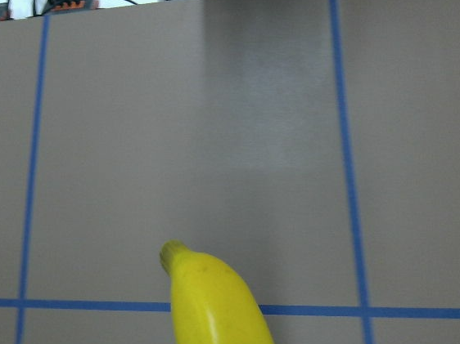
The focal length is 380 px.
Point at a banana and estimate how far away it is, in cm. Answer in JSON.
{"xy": [223, 336], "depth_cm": 14.0}
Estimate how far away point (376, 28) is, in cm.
45.3
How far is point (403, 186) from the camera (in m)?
0.410
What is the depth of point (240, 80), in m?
0.475
